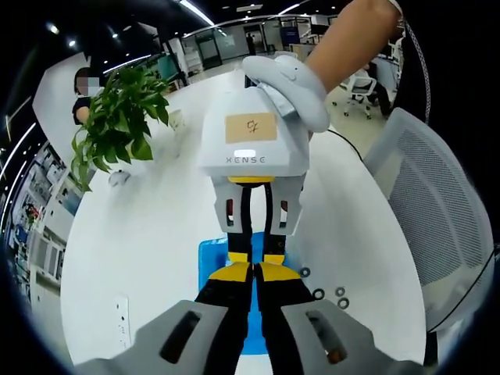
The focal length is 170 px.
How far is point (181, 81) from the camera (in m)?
1.280
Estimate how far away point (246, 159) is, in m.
0.078
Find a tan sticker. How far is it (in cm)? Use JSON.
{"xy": [248, 126], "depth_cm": 7.7}
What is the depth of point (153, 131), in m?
0.680
